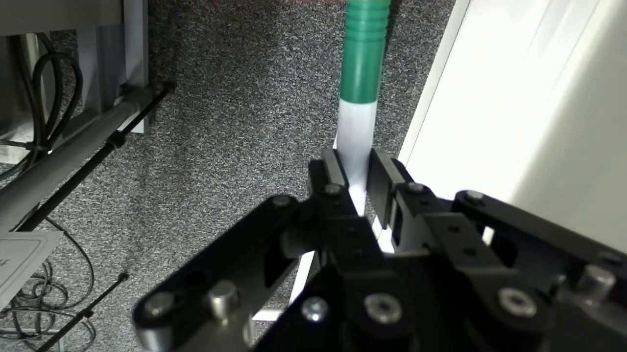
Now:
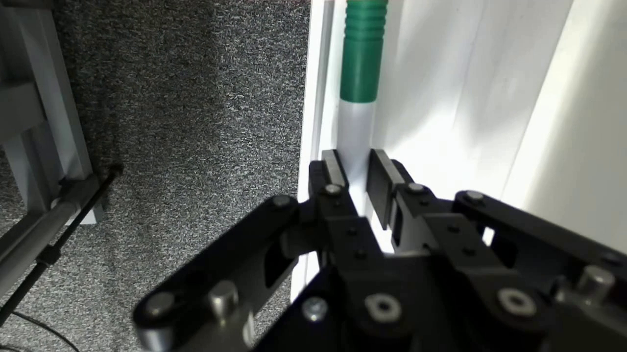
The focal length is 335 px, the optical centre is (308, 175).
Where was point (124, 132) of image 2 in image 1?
[184, 52]
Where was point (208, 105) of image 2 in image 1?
[265, 41]
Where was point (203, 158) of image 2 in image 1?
[249, 90]
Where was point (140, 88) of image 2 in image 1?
[208, 13]
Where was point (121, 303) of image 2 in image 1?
[142, 222]
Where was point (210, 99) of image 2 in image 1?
[268, 35]
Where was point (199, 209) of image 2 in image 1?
[234, 140]
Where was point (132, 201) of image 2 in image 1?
[176, 120]
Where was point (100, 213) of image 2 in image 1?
[146, 127]
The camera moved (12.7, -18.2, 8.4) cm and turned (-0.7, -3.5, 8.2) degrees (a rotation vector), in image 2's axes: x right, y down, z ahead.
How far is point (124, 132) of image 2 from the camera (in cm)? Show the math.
Match in image 1: (184, 52)
Lens distortion: small
Without the rotation = (184, 52) rotated by (0.7, 3.5, -8.2) degrees = (190, 67)
Shift in x = 190 - 124 = 66 px
Pixels from centre = 190 - 308 = -118 px
Depth = (focal length · move right - pixels from centre · move ahead) / shift = (335 · 12.7 - (-118) · 8.4) / 66 = (4254.5 - (-991.2)) / 66 = 5245.7 / 66 = 79.5 cm
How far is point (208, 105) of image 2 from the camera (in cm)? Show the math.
Match in image 1: (265, 41)
Lens distortion: small
Without the rotation = (265, 41) rotated by (0.7, 3.5, -8.2) degrees = (267, 43)
Shift in y = 43 - 105 = -62 px
Pixels from centre = 43 - 175 = -132 px
Depth = (focal length · move down - pixels from centre · move ahead) / shift = (335 · (-18.2) - (-132) · 8.4) / (-62) = (-6097 - (-1108.8)) / (-62) = -4988.2 / (-62) = 80.5 cm
